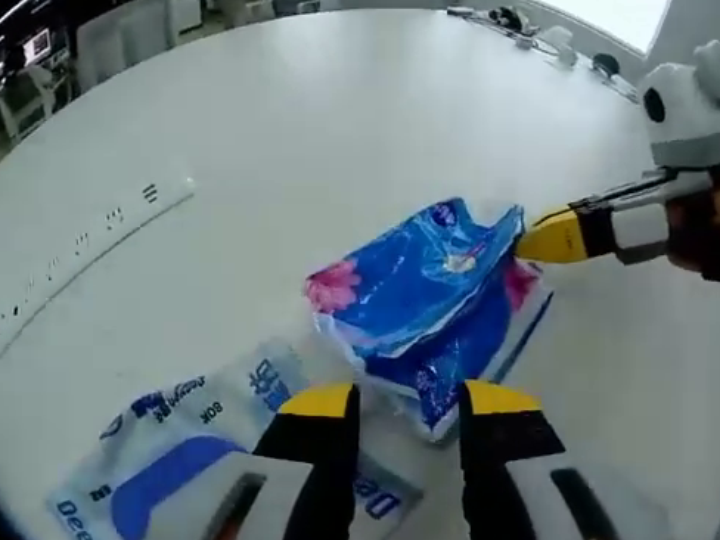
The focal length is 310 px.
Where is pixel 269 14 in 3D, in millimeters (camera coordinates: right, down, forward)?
(-900, -2143, 1927)

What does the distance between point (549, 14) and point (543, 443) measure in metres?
2.21

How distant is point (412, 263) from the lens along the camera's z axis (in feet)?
0.57

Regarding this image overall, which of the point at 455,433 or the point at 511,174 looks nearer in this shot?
the point at 455,433

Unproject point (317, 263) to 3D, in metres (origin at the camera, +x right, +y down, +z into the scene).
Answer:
(-0.027, -0.004, 0.195)

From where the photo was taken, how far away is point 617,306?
18.1 centimetres

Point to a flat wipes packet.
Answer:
(171, 465)

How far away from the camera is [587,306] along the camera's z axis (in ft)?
0.60

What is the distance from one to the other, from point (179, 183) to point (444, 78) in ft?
1.26

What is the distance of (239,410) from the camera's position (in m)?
0.13

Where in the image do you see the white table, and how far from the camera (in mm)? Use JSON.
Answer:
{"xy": [297, 117], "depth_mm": 293}

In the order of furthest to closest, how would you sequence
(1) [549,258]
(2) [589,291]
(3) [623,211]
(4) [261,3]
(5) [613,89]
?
1. (4) [261,3]
2. (5) [613,89]
3. (2) [589,291]
4. (1) [549,258]
5. (3) [623,211]

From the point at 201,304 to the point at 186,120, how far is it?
0.822 feet

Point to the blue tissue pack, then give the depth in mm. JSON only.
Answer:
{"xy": [422, 295], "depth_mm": 159}

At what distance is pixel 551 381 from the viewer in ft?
0.50

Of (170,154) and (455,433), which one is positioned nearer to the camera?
(455,433)

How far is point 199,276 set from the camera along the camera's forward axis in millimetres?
185

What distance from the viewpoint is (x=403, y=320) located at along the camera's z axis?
0.492ft

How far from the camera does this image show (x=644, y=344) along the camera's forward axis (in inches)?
6.35

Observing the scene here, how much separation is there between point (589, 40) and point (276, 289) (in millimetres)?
2117
